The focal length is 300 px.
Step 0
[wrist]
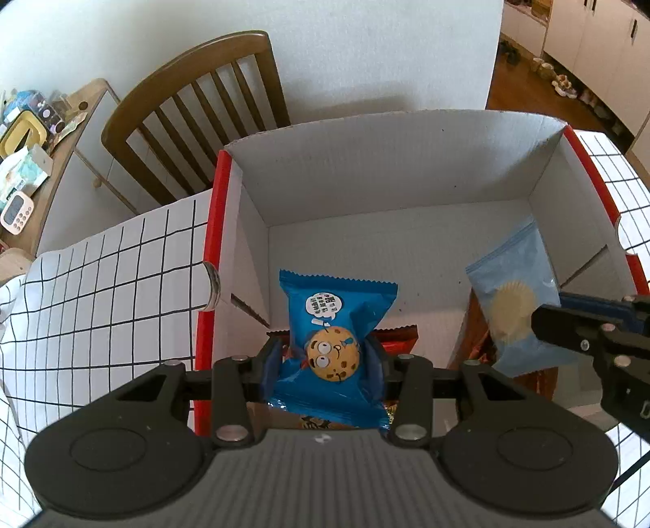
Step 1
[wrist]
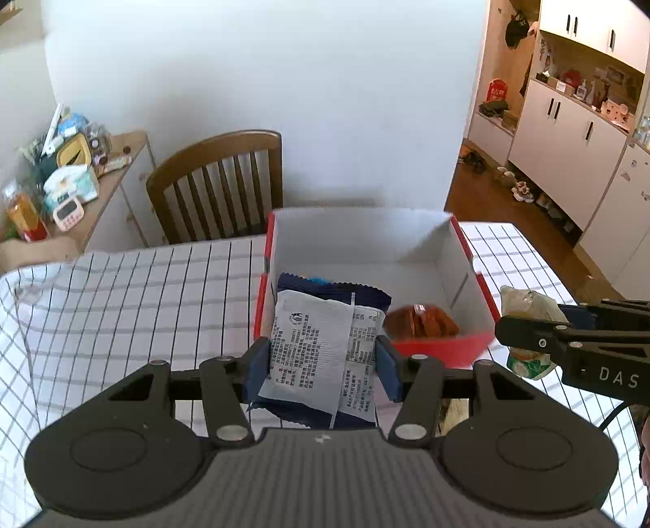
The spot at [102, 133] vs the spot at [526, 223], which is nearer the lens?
the spot at [102, 133]
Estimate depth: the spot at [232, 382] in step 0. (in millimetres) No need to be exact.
83 millimetres
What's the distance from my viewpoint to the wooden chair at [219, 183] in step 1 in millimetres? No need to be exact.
934 millimetres
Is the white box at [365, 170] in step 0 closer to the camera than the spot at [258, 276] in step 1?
yes
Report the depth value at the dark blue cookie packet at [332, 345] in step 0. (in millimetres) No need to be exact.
132 millimetres
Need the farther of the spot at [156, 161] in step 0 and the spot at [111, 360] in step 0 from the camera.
the spot at [156, 161] in step 0
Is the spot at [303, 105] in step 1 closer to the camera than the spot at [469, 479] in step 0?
no
